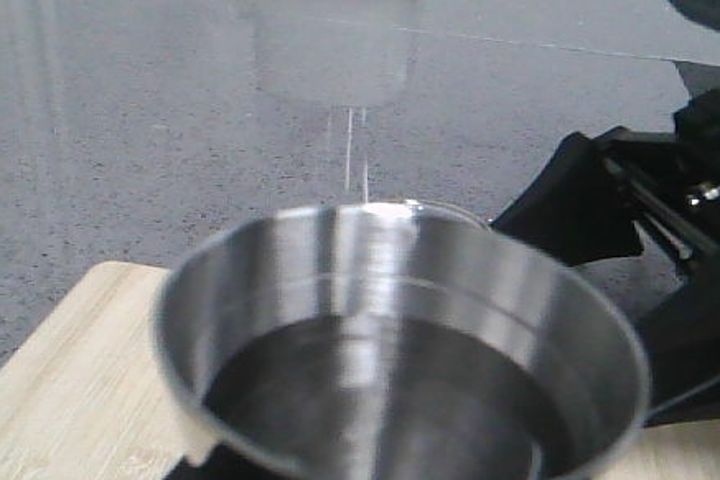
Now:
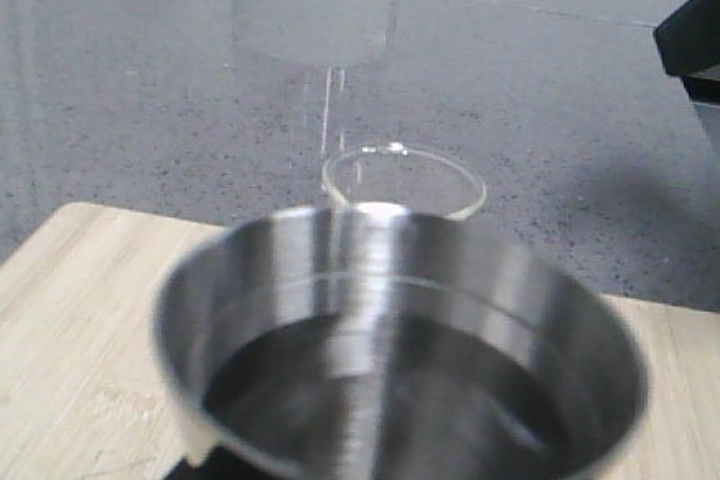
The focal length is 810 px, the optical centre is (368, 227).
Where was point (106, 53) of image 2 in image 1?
[133, 108]
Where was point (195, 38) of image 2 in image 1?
[218, 89]
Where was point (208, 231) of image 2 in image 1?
hidden
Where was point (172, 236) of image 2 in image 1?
hidden
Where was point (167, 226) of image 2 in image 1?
hidden
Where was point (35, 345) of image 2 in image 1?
[71, 407]
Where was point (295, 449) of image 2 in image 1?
moved
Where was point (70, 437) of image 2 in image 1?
out of view
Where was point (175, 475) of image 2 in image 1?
on the gripper
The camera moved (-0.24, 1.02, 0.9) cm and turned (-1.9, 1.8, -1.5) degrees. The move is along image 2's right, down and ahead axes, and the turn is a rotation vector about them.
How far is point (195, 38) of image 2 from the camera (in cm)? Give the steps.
Match in image 1: (218, 89)
Lens distortion: small
With the camera's turn undone = (218, 89) rotated by (1.9, -1.8, 1.5) degrees = (195, 56)
Parallax in y = 56 − 38 = 18 px
Pixels from centre = 56 − 227 = -171 px
Depth = (focal length × move down − pixels from centre × move ahead) ÷ parallax = (810 × 1.02 − (-171) × 0.9) ÷ 18 = (826.2 − (-153.9)) ÷ 18 = 980.1 ÷ 18 = 54.5 cm
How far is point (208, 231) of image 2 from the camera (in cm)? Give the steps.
Match in image 1: hidden, so can't triangulate
Depth ≈ 31.5 cm
